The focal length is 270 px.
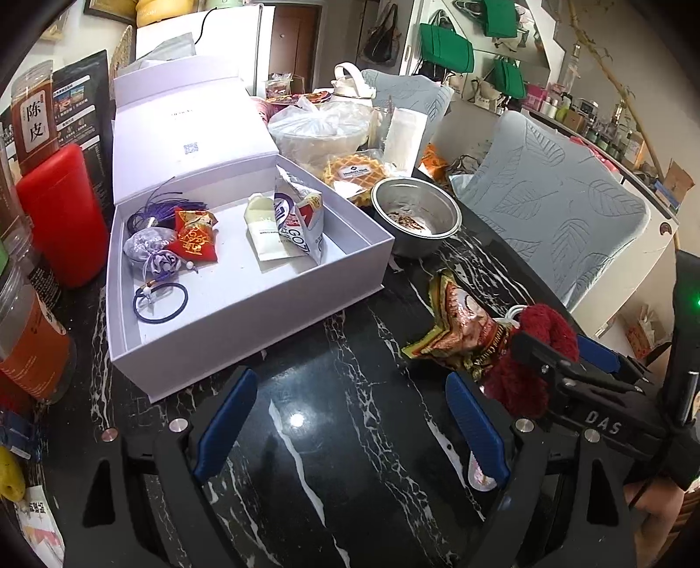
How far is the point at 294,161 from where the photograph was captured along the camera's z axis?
1.053 feet

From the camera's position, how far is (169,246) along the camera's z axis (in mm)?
208

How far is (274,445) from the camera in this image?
0.147m

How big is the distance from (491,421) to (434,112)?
69.2 cm

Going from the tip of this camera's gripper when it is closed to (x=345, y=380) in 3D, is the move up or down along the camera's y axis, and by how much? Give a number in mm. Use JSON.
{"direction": "down", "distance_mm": 26}

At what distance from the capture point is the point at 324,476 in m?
0.139

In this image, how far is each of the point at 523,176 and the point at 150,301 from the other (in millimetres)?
714

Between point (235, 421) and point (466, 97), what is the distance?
254.8 cm

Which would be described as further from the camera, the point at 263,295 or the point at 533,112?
the point at 533,112

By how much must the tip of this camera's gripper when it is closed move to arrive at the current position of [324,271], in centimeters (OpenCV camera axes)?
(-1.6, -5.1, 5.0)

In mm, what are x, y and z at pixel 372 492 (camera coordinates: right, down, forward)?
(15, 122, 134)

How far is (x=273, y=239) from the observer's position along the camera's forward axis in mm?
250

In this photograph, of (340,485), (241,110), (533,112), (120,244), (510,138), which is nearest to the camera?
(340,485)

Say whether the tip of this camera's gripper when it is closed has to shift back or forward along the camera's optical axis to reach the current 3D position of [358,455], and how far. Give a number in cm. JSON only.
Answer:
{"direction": "forward", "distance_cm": 1.9}

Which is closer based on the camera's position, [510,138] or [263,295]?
[263,295]

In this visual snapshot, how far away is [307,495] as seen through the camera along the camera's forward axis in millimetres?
128

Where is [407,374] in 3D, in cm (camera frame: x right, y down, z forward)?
(4.4, 6.0, 19.4)

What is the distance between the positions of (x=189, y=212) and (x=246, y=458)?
0.235 metres

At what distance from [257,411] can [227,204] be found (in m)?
0.266

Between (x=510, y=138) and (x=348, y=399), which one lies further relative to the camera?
(x=510, y=138)

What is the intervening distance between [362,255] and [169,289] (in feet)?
0.586

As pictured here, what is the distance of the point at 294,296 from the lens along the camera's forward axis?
0.582 feet

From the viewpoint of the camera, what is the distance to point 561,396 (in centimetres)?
8.6

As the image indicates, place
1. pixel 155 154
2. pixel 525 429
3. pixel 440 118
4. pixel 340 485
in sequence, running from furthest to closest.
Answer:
pixel 440 118
pixel 155 154
pixel 340 485
pixel 525 429

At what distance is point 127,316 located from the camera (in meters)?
0.161

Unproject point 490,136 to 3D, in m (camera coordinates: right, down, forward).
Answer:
(1.138, -1.279, 1.652)

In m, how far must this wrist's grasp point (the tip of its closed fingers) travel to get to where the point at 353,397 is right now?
0.059
